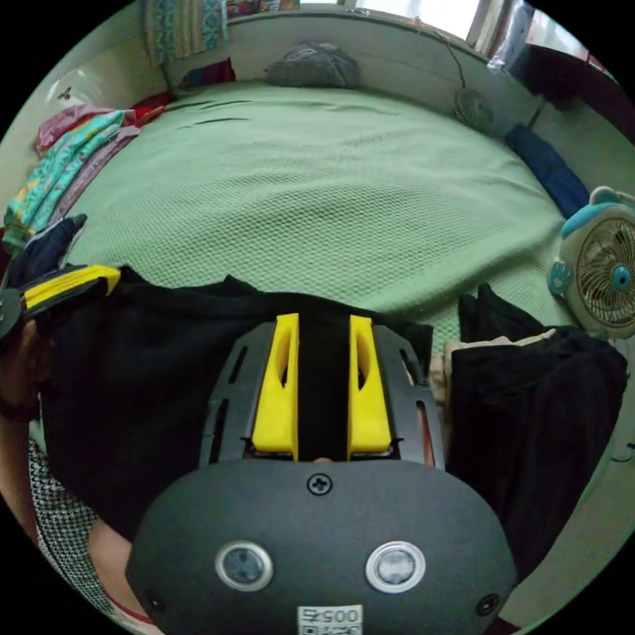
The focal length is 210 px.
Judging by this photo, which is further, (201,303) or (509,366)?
(201,303)

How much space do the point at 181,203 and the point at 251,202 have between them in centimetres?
12.0

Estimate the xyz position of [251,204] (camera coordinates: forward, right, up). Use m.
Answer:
(0.254, -0.090, 0.153)

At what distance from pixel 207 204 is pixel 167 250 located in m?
0.088

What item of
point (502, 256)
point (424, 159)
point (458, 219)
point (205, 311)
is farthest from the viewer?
point (424, 159)

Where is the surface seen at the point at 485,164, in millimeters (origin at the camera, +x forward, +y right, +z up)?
(402, 494, 466)

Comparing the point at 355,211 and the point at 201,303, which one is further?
the point at 355,211

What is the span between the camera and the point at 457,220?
26.8 cm

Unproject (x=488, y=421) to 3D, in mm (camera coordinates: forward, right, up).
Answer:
(100, 114, -69)

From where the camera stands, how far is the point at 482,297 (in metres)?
0.193

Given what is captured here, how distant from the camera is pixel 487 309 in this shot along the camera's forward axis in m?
0.188

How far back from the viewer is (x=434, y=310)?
204 millimetres

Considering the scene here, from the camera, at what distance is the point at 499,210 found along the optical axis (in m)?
0.305

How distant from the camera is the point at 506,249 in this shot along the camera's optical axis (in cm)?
22.8

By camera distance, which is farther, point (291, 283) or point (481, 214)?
point (481, 214)

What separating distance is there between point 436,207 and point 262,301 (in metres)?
0.297

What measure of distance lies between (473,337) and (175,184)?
1.618 feet

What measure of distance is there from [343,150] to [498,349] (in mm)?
411

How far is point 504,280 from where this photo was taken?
226 mm

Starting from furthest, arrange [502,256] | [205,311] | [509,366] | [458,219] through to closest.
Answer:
[458,219]
[502,256]
[205,311]
[509,366]

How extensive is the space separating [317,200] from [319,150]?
0.543ft

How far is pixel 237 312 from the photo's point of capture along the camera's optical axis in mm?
192

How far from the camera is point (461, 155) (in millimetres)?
399
